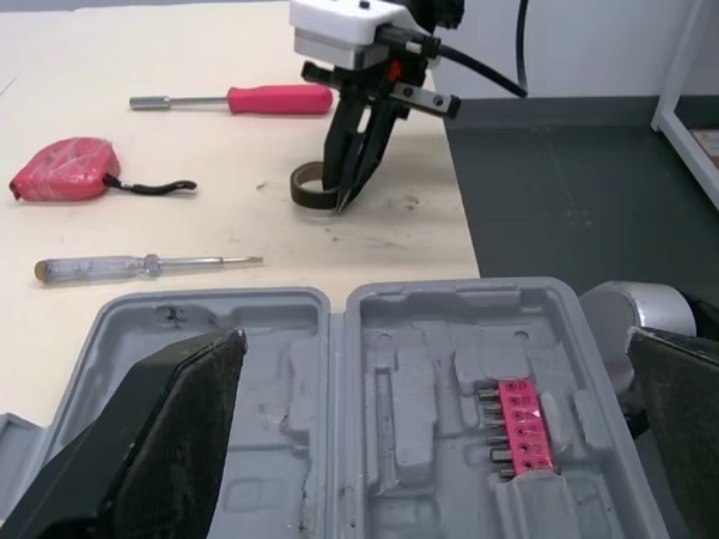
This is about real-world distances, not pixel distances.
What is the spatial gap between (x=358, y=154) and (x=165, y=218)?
0.135 metres

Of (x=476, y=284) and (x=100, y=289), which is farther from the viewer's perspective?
(x=100, y=289)

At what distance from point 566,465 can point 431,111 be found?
205mm

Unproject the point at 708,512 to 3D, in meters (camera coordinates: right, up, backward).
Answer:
(0.048, -0.034, -0.072)

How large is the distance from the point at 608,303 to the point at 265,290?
247 millimetres

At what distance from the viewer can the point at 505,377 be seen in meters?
0.243

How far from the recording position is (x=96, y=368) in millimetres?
272

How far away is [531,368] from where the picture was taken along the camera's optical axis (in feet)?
0.824

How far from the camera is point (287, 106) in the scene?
1.477 ft

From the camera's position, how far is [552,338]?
0.266 metres

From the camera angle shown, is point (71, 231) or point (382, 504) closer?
point (382, 504)

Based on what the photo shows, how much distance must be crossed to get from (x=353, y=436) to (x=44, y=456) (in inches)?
4.97

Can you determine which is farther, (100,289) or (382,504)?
(100,289)

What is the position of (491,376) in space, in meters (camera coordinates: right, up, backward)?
(0.059, -0.048, -0.244)

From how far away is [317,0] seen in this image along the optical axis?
274mm

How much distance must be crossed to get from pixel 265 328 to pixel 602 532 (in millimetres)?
180

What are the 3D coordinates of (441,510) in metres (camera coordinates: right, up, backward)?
(0.032, -0.094, -0.211)

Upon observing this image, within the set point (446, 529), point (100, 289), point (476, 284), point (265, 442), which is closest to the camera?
point (446, 529)

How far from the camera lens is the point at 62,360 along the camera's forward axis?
288mm

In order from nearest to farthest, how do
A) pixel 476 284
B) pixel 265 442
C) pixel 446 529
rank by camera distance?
pixel 446 529
pixel 265 442
pixel 476 284

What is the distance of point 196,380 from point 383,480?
163 millimetres

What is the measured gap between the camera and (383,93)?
1.039 feet

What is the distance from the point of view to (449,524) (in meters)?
0.208
